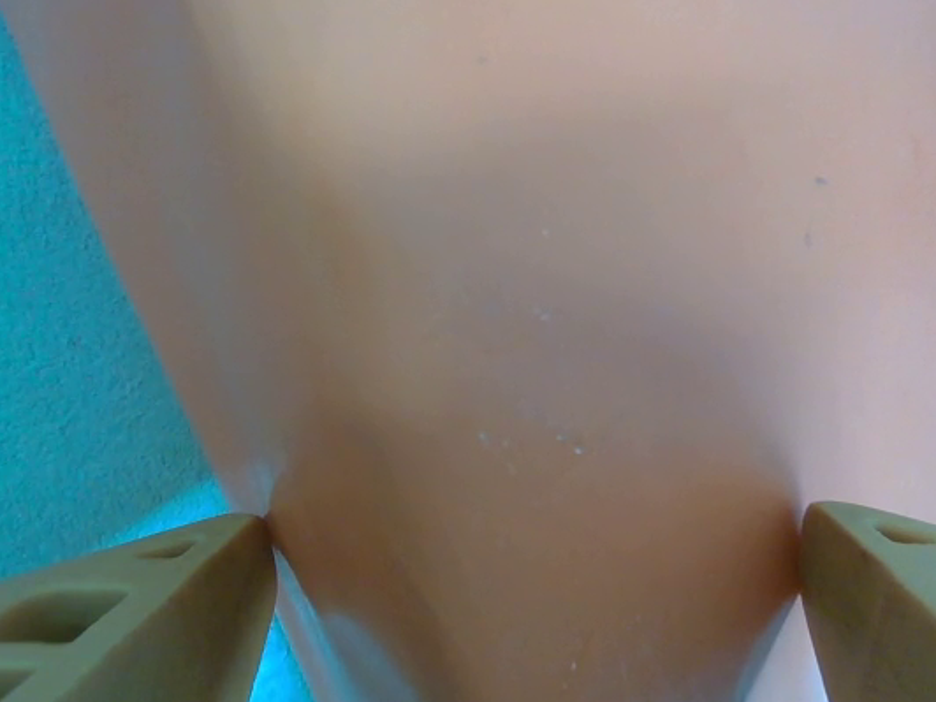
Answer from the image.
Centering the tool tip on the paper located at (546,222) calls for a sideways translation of 3 mm right.
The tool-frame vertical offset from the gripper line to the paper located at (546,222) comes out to 35 mm up.
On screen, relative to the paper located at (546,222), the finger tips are lower.
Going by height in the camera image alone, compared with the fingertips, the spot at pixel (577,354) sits higher.
